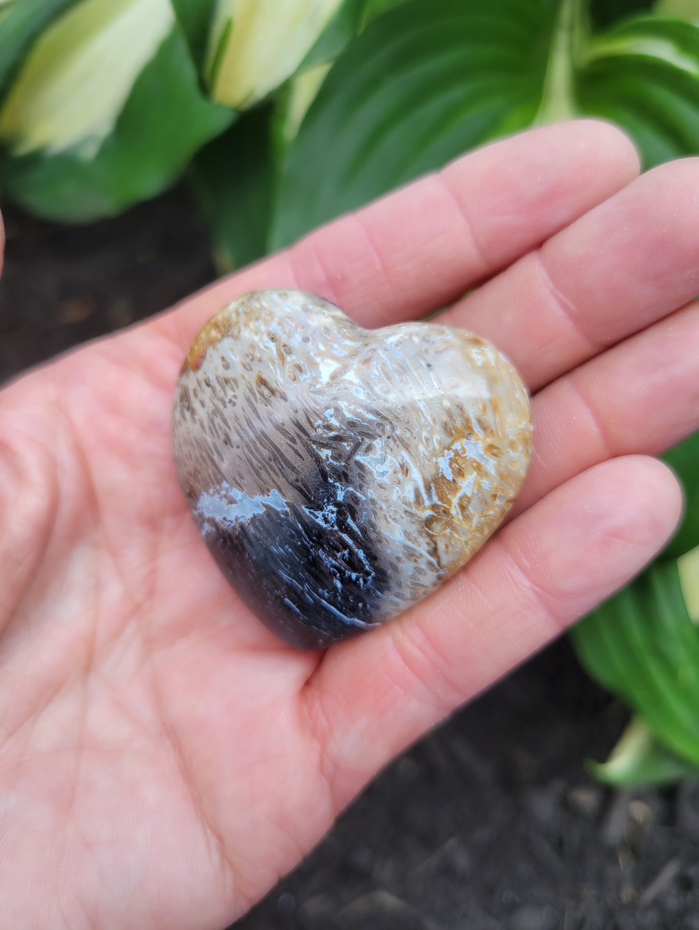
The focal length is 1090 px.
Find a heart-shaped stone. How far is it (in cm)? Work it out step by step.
Pixel: (344, 457)
Opposite edges: (174, 435), (520, 483)
Apparent size = sqrt((520 - 174)^2 + (483 - 435)^2) = 349 px
True size ≈ 5.5 cm
Distance = focal length * true size / apparent size = 1090 * 5.5 / 349 = 17.2 cm
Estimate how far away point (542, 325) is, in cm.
18.2
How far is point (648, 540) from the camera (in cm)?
16.6
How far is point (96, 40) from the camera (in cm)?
20.8
